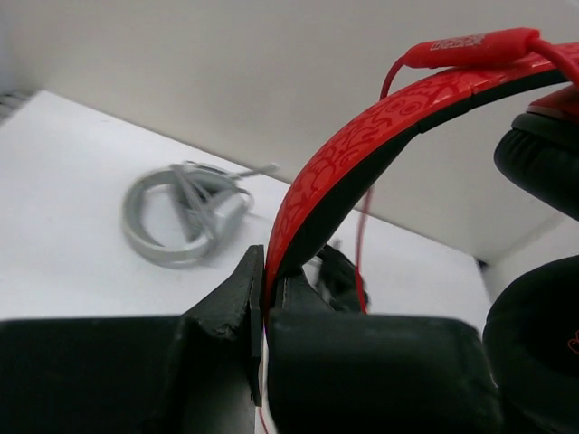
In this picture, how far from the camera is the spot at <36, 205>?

54.6 cm

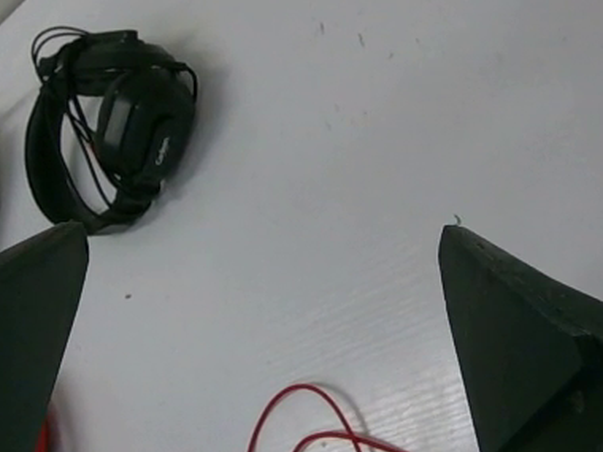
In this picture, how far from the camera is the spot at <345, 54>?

43.2 cm

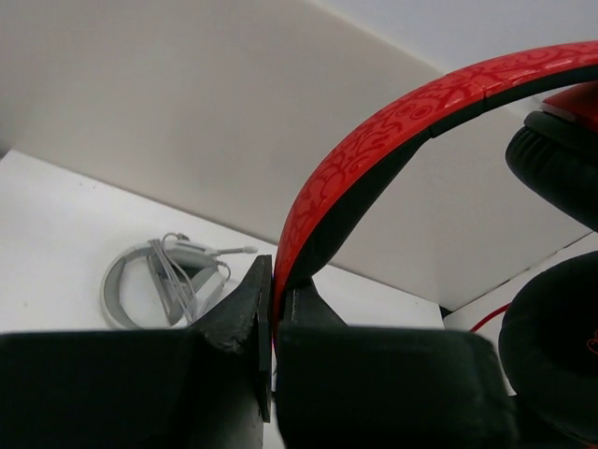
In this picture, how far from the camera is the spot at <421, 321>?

99.0 cm

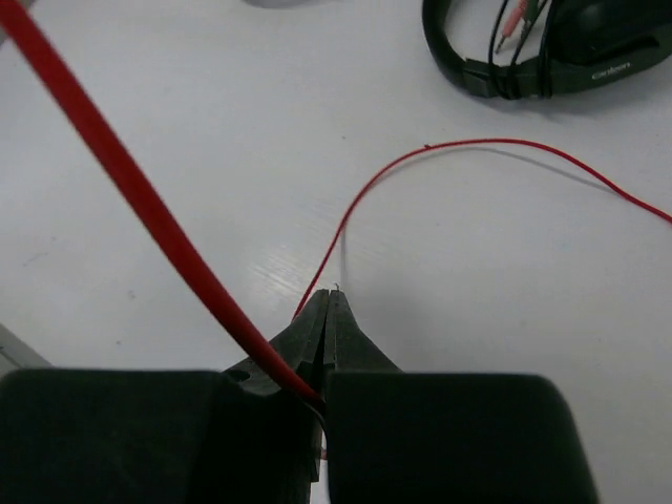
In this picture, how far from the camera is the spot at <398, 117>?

33.5 cm

